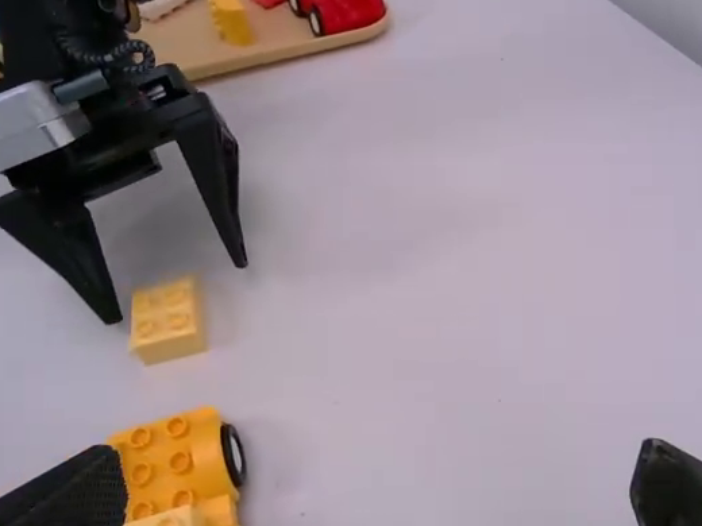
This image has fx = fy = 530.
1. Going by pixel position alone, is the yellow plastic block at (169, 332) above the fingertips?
yes
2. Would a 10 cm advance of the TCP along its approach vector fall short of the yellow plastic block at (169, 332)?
yes
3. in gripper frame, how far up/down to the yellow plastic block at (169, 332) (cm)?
6.6 cm down
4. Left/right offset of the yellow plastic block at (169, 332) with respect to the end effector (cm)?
10.3 cm left
